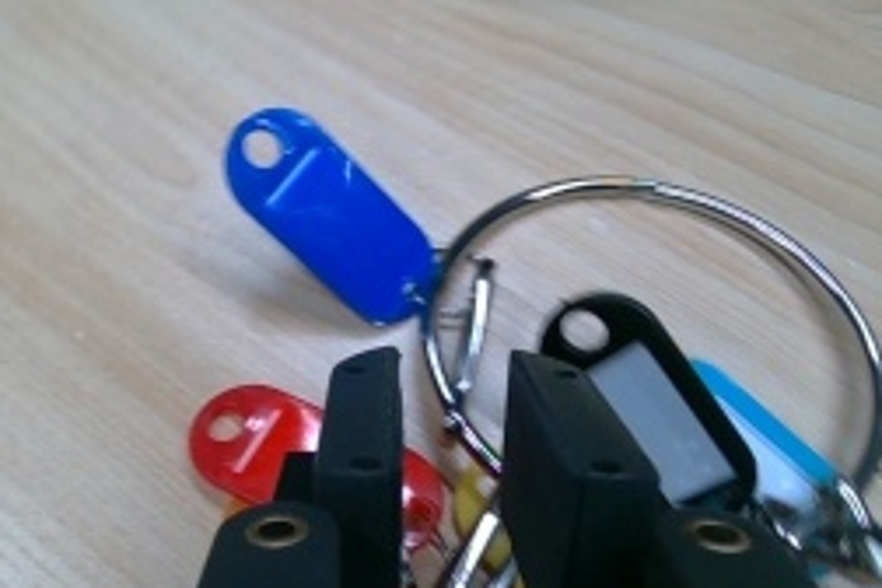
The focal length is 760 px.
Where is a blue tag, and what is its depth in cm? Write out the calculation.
Position in the image: (313, 197)
Edges: (293, 250), (368, 176)
Size in the image = sqrt((368 - 293)^2 + (250 - 176)^2) = 105 px
Physical size: about 1.9 cm
Distance from the camera = focal length * physical size / size in the image = 760 * 1.9 / 105 = 13.8 cm
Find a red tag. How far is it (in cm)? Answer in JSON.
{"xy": [253, 425], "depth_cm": 13.3}
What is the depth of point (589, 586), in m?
0.077
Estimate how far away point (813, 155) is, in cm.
17.4
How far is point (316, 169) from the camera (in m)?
0.135
